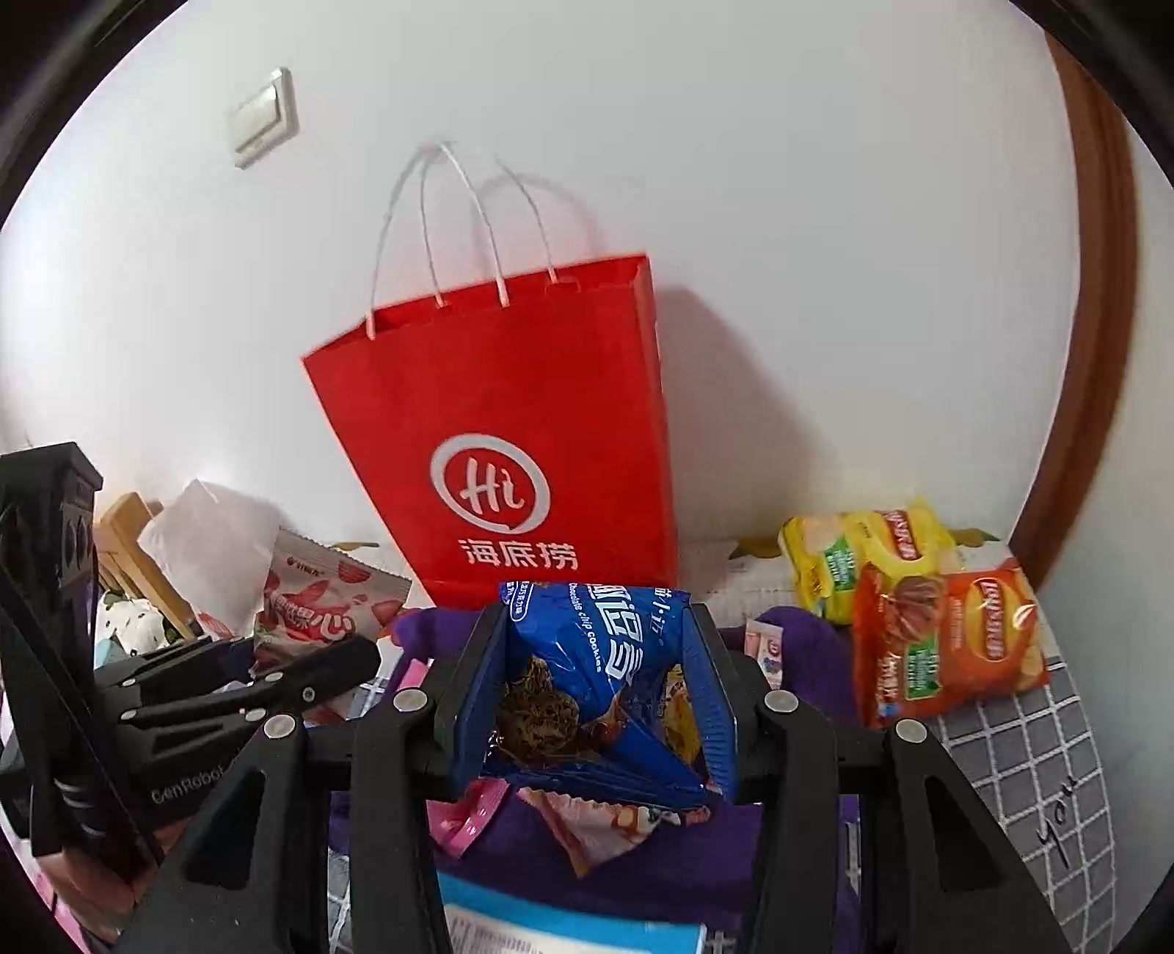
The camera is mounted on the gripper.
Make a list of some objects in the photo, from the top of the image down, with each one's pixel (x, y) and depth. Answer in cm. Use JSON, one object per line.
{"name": "red paper bag", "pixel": [515, 427], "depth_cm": 25.9}
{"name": "yellow snack bag", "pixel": [828, 555], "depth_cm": 32.5}
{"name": "blue white package", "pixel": [580, 712], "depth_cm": 9.5}
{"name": "purple cloth", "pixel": [703, 872], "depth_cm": 20.0}

